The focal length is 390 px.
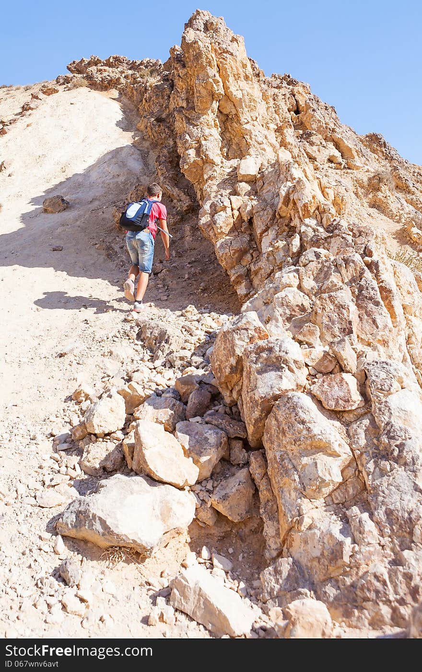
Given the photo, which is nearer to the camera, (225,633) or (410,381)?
(225,633)

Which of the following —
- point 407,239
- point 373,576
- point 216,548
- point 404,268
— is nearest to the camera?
point 373,576

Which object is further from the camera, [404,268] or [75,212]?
[75,212]

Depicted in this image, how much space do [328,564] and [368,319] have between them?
7.39ft

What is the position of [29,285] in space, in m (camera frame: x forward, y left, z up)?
(7.30, 3.40, 0.95)

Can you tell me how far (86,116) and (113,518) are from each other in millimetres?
17614

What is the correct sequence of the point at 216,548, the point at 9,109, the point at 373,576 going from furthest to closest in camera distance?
1. the point at 9,109
2. the point at 216,548
3. the point at 373,576

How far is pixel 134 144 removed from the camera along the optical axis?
13383mm

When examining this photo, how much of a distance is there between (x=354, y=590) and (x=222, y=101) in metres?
8.72

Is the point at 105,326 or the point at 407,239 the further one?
the point at 407,239

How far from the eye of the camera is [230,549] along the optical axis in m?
2.94

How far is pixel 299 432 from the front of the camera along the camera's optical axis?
288cm

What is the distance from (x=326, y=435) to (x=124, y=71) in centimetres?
2252

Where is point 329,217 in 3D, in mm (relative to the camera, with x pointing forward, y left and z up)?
(5426, -1656, 1653)

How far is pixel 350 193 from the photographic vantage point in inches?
446

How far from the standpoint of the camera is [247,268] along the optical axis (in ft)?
20.3

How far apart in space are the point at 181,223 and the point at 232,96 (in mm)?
2766

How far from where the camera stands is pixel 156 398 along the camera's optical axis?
3869mm

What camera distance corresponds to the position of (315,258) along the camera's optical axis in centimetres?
464

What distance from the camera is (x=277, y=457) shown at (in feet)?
9.73

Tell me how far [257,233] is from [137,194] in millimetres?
4372

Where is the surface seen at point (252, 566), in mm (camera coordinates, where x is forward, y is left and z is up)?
(2811, -300, -1667)
